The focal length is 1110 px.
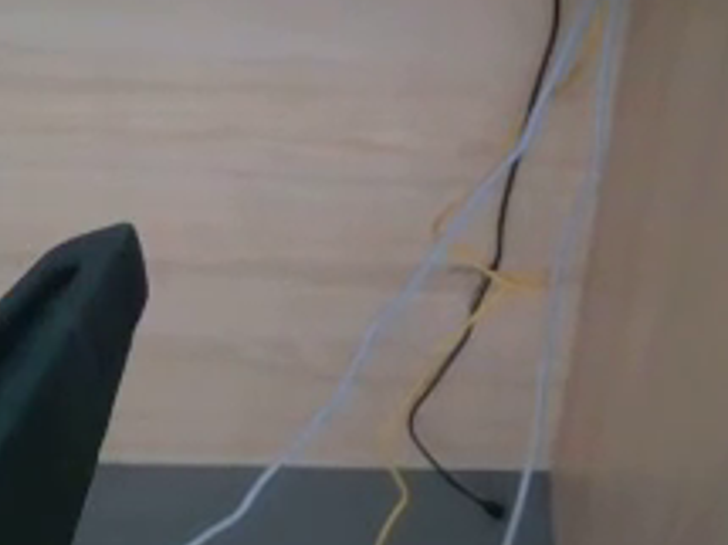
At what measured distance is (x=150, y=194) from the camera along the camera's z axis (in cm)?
98.1

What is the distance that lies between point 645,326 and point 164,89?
0.422 meters

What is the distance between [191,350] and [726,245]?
2.236 feet

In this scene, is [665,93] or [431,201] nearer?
[665,93]

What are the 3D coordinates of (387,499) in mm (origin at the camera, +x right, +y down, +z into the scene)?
(28, 243, 1193)

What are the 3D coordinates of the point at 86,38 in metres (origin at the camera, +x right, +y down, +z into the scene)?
(-0.205, -0.175, 0.873)

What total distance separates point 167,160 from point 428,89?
0.231 meters

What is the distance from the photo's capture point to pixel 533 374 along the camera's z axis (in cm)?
110.2

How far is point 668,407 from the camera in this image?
653mm

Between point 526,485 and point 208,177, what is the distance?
1.613 ft

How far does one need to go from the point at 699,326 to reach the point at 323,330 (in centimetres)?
54.7

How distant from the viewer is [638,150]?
0.764 metres

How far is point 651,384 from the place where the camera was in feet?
2.321

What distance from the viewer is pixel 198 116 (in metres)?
0.916

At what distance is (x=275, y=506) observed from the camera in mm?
1198

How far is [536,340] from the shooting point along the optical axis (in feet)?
3.492

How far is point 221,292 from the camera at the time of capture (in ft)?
3.481

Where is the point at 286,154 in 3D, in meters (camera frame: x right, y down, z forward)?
(-0.061, -0.097, 0.936)

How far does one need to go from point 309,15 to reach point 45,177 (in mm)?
288
